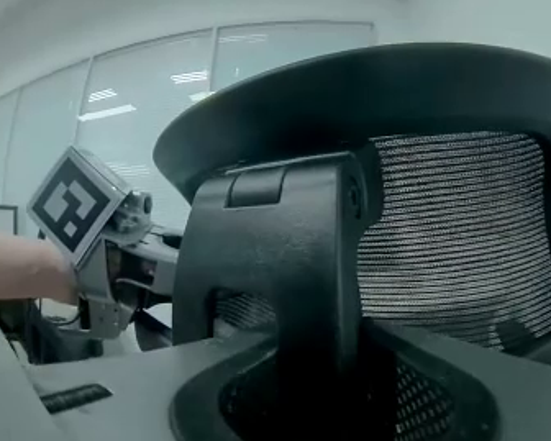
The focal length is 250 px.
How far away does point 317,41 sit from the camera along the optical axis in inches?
53.24

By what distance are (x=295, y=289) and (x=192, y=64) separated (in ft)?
6.06

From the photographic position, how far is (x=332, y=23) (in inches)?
52.51

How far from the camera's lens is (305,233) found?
0.251ft

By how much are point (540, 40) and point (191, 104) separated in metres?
1.75

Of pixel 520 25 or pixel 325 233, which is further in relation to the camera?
pixel 520 25

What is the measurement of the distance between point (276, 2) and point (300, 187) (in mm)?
1984

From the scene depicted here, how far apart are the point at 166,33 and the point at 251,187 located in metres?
2.10

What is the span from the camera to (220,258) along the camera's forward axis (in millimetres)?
90

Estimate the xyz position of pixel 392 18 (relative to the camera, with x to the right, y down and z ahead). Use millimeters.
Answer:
(735, -1402, 1247)

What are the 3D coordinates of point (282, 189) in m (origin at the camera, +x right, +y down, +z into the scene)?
(0.002, -0.010, 0.084)

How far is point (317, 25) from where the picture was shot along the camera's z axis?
1.35 meters

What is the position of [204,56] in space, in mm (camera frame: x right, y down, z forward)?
(-525, -1060, 1477)

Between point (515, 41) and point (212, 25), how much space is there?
5.848 ft

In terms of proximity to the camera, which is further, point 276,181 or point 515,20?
point 515,20

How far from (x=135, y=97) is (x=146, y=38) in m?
0.48

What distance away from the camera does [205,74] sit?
1.47 m

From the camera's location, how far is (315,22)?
1345mm

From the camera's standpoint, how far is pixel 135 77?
5.145 feet

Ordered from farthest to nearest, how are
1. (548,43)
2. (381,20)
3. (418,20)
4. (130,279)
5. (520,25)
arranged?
(381,20), (418,20), (520,25), (548,43), (130,279)

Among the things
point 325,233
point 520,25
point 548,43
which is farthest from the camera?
point 520,25

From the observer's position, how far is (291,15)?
1368mm

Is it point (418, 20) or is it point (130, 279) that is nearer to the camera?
point (130, 279)
